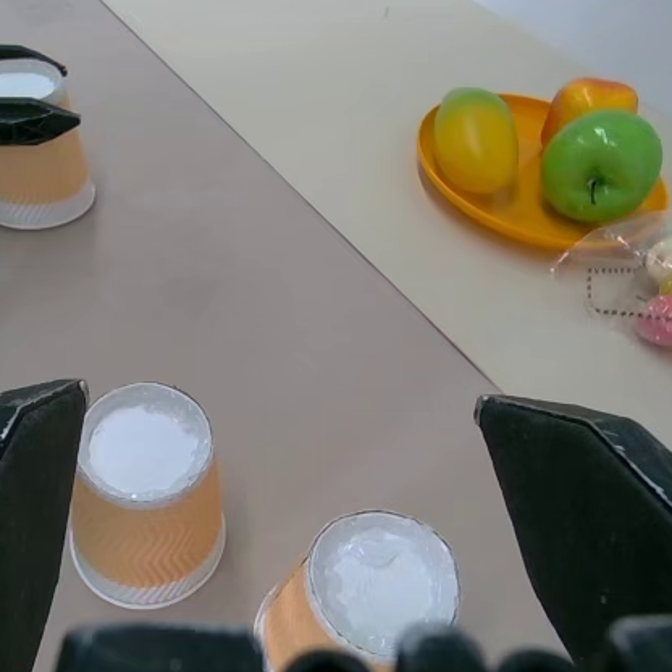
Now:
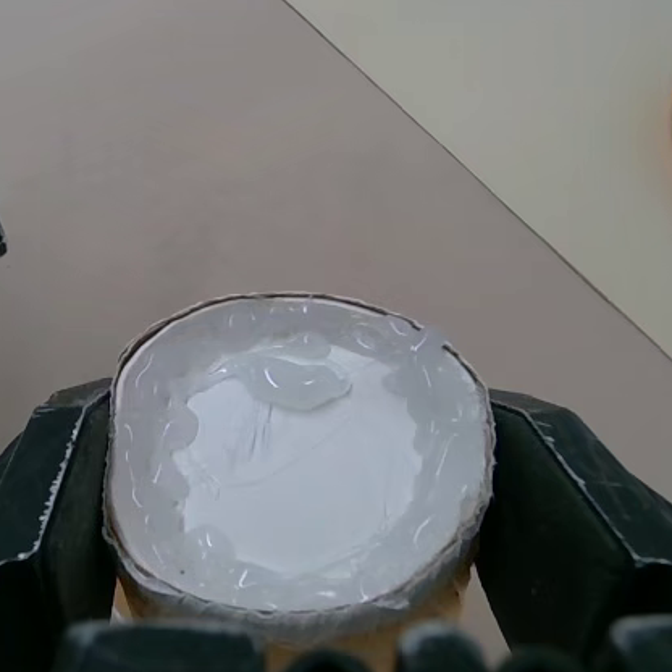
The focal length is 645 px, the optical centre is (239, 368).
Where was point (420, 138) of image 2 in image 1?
[253, 159]
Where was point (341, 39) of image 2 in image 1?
[193, 84]
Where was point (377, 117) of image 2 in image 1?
[221, 142]
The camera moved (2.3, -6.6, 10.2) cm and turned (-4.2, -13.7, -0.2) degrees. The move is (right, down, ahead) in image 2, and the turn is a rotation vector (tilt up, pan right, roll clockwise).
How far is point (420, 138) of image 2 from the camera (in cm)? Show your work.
Match in image 1: (253, 159)
Lens distortion: small
Corrected for the turn = (253, 159) rotated by (4.2, 13.7, 0.2) degrees = (415, 97)
Parallax in y = 97 - 138 = -41 px
Pixels from centre = 97 - 368 = -271 px
Depth = (focal length · move down - pixels from centre · move ahead) / parallax = (645 · (-6.6) - (-271) · 10.2) / (-41) = (-4257 - (-2764.2)) / (-41) = -1492.8 / (-41) = 36.4 cm
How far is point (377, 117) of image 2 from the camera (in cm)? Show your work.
Match in image 1: (221, 142)
Lens distortion: small
Corrected for the turn = (221, 142) rotated by (4.2, 13.7, 0.2) degrees = (380, 82)
Parallax in y = 82 - 117 = -35 px
Pixels from centre = 82 - 368 = -286 px
Depth = (focal length · move down - pixels from centre · move ahead) / parallax = (645 · (-6.6) - (-286) · 10.2) / (-35) = (-4257 - (-2917.2)) / (-35) = -1339.8 / (-35) = 38.3 cm
